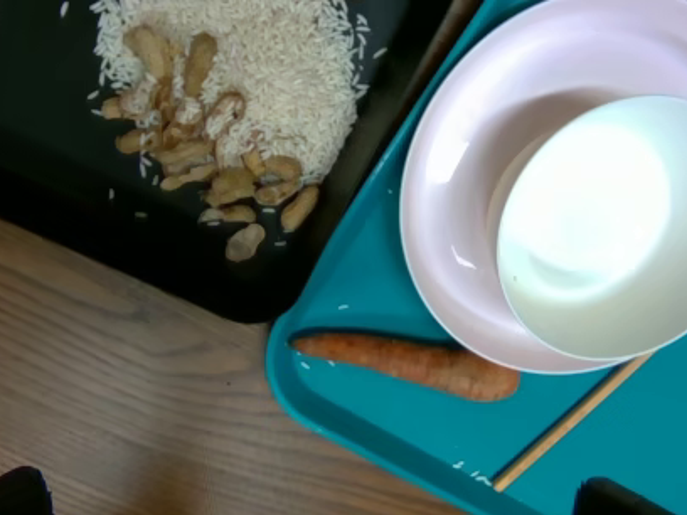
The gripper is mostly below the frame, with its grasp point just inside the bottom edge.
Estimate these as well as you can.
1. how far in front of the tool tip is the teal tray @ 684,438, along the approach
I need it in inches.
Roughly 8 inches ahead of the tips.
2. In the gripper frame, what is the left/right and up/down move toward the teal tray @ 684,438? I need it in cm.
Move the gripper 23 centimeters to the right and 15 centimeters down.
